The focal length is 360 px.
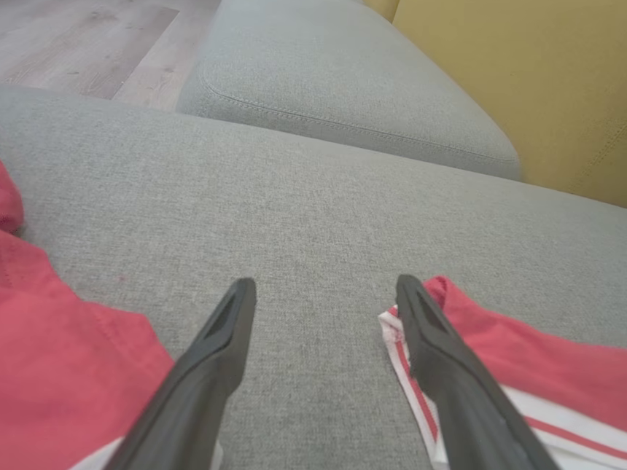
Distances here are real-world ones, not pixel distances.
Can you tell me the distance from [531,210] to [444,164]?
0.237 meters

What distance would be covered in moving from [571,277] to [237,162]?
26.3 cm

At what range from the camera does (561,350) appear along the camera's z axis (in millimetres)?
193

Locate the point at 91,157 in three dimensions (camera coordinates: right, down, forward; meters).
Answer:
(-0.143, -0.050, 0.235)

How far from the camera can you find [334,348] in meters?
0.162

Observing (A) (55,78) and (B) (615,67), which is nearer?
(B) (615,67)

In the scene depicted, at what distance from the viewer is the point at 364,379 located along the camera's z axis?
0.507 ft

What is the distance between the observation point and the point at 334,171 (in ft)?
0.973

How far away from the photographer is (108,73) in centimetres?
119.1

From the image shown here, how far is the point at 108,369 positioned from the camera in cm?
10.6

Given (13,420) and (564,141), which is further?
(564,141)

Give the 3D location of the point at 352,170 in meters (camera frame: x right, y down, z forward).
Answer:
(0.033, -0.054, 0.305)

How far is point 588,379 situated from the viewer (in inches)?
7.32

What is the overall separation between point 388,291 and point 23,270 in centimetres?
17.1

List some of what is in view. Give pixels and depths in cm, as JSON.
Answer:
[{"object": "yellow cushion", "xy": [586, 73], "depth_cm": 55.7}, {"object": "wooden floor", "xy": [40, 37], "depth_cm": 127.6}]

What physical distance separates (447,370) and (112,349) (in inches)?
4.14

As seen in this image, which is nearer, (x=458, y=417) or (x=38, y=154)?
(x=458, y=417)

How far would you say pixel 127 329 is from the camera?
0.131 m
